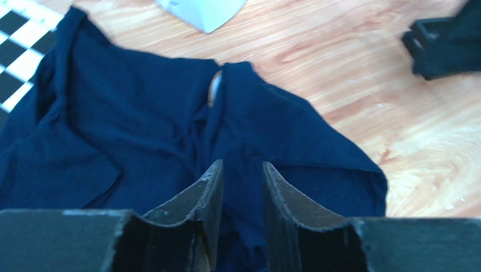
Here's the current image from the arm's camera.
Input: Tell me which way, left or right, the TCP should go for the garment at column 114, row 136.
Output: left
